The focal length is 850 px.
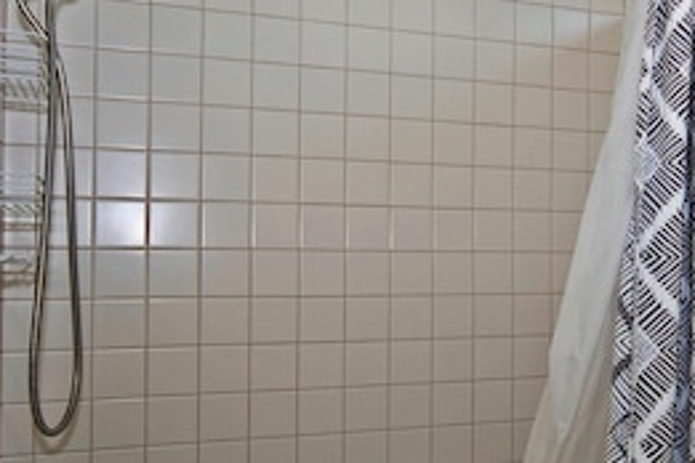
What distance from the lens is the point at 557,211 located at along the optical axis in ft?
7.15

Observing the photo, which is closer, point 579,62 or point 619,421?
point 619,421

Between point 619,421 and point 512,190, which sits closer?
point 619,421

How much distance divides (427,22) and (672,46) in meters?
0.93

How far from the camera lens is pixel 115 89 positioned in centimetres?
198

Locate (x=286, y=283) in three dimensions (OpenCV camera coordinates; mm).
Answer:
(-129, 122, 2040)

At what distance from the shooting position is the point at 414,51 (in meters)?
2.11

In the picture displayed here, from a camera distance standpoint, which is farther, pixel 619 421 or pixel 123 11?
pixel 123 11

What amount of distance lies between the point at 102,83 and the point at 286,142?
1.29ft

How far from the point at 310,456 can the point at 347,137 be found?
756 mm

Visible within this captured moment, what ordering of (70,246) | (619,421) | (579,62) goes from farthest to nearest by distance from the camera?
1. (579,62)
2. (70,246)
3. (619,421)

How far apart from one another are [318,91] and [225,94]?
0.21 meters

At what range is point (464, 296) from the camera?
2.12m

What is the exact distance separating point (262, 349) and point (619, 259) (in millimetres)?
980

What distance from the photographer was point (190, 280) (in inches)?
78.9

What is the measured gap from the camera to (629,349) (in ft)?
4.10

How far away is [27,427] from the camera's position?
1.94 m

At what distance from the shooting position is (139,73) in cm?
199

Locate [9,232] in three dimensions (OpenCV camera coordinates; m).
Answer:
(-0.66, 0.01, 1.92)

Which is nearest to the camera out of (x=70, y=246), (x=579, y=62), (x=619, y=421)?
(x=619, y=421)

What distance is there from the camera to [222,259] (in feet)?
6.61

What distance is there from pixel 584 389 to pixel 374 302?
0.82 metres

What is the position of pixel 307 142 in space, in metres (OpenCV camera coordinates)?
(-0.08, -0.21, 2.06)
